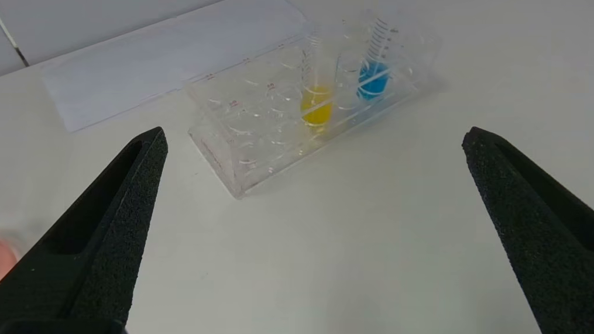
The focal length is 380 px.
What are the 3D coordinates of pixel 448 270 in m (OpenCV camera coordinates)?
(0.124, 0.085, 0.317)

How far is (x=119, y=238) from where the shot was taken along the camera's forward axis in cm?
8.3

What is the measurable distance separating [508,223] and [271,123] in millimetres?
294

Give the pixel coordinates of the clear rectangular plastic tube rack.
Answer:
(219,154)

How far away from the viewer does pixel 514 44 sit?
0.49 metres

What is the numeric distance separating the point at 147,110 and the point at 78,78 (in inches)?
3.30

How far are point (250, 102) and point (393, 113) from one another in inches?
6.00

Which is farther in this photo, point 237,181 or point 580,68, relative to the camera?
point 580,68

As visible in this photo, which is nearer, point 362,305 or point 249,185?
point 362,305

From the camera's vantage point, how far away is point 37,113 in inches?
14.12

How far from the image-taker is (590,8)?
562mm

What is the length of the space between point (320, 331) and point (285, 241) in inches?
2.89

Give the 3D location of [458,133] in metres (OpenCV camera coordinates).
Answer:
(0.170, -0.036, 0.400)

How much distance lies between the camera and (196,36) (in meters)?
0.43

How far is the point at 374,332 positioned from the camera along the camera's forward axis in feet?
0.94

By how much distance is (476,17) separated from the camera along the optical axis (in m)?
0.52

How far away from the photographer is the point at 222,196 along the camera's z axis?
1.091 ft
